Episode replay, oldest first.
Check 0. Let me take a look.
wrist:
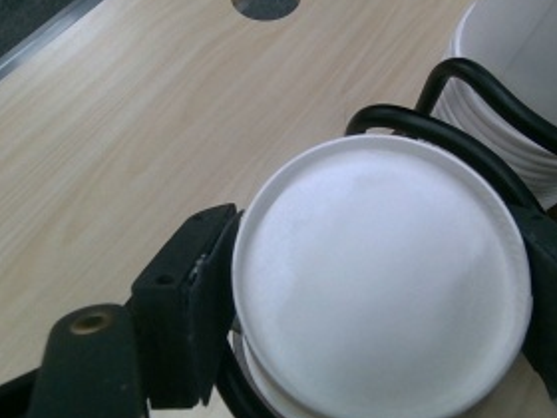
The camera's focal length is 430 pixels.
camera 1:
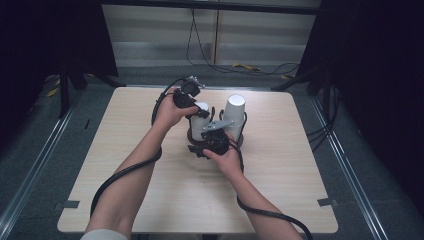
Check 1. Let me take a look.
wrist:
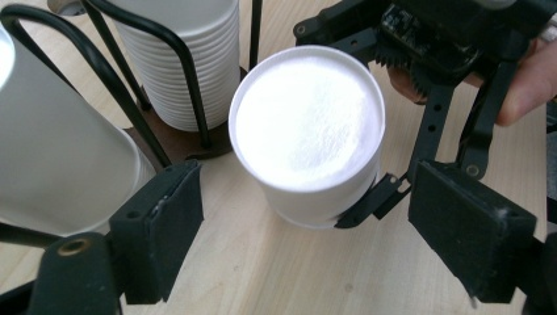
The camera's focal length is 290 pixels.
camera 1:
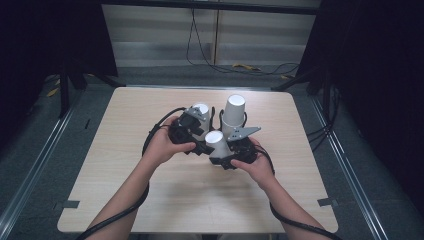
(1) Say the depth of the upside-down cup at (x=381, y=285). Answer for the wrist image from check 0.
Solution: Around 3.1 inches
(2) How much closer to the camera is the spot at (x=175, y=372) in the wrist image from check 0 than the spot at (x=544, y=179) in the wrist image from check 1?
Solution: 7.8 inches
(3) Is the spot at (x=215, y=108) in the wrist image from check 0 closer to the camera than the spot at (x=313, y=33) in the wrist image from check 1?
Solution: No
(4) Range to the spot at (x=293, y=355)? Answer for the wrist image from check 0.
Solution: Around 3.0 inches
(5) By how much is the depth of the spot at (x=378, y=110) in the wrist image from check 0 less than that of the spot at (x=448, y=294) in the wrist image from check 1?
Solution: 4.3 inches
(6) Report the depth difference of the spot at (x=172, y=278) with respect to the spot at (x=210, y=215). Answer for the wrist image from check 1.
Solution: Around -5.7 inches
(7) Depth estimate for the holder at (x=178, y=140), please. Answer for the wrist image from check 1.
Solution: Around 9.1 inches
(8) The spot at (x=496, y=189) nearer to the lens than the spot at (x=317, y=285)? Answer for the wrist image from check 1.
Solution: No
